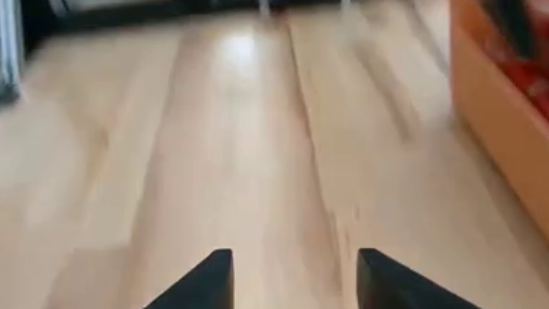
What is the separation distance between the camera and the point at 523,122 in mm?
279

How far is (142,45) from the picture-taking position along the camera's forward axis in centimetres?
58.7

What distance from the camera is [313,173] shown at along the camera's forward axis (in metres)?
0.359

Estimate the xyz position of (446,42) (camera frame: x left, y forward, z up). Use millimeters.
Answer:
(-183, 515, 118)

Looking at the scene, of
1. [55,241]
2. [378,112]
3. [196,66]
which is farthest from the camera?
[196,66]

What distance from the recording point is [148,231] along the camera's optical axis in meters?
0.322

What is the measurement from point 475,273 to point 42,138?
382 millimetres

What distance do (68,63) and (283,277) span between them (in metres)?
0.429

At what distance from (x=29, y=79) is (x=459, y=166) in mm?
474

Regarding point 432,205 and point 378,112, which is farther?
point 378,112

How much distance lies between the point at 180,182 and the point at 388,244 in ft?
0.541

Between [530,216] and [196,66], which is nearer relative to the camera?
[530,216]

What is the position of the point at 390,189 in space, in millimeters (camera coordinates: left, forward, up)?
(-83, 338, -25)

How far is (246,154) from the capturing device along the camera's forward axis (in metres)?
0.387

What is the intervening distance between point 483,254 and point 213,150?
0.718 ft

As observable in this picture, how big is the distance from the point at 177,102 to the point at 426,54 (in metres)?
0.261

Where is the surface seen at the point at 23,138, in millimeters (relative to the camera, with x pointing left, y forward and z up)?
(239, 436, 15)

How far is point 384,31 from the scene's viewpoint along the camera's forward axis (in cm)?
55.2

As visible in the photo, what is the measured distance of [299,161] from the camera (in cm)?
37.3

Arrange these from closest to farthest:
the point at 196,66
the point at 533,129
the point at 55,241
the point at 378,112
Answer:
the point at 533,129 < the point at 55,241 < the point at 378,112 < the point at 196,66

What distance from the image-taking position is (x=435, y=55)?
1.620 feet

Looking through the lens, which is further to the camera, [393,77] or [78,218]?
[393,77]

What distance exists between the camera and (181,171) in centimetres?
37.4
